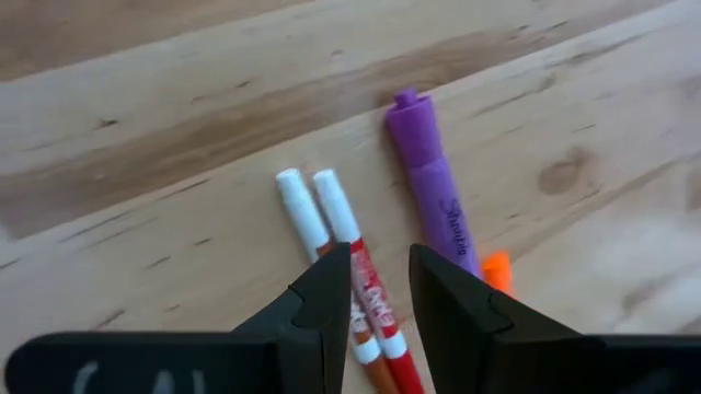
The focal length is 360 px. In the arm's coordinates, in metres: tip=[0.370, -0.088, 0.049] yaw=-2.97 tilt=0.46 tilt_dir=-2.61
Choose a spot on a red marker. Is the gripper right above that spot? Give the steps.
Red marker: at (368, 286)
Where the gripper would land: (340, 232)
Gap right in the image: about 0.013 m
Gap up in the image: about -0.026 m
Image right, in the arm's axes = (cos(yaw), sin(yaw)) = (cos(-2.97), sin(-2.97)) = (-0.985, -0.171)
Image up, in the arm's axes = (-sin(yaw), cos(yaw)) = (0.171, -0.985)
Move = gap right * image right + gap up * image up = 0.013 * (-0.985, -0.171) + (-0.026) * (0.171, -0.985) = (-0.017, 0.023) m
Target = tip + move = (0.370, -0.088) + (-0.017, 0.023) = (0.353, -0.065) m
Distance to move = sqrt((-0.017)^2 + 0.023^2) = 0.029 m
Lined up (within 0.02 m)? 0.029 >= 0.02, so no
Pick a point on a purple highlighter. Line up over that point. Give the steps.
Purple highlighter: at (410, 115)
Where the gripper would land: (340, 232)
Gap right in the image: about 0.027 m
Gap up in the image: about 0.046 m
Image right, in the arm's axes = (cos(yaw), sin(yaw)) = (cos(-2.97), sin(-2.97)) = (-0.985, -0.171)
Image up, in the arm's axes = (-sin(yaw), cos(yaw)) = (0.171, -0.985)
Move = gap right * image right + gap up * image up = 0.027 * (-0.985, -0.171) + 0.046 * (0.171, -0.985) = (-0.019, -0.050) m
Target = tip + move = (0.370, -0.088) + (-0.019, -0.050) = (0.351, -0.138) m
Distance to move = sqrt((-0.019)^2 + (-0.050)^2) = 0.053 m
Lined up before the move (within 0.02 m)? 0.053 >= 0.02, so no
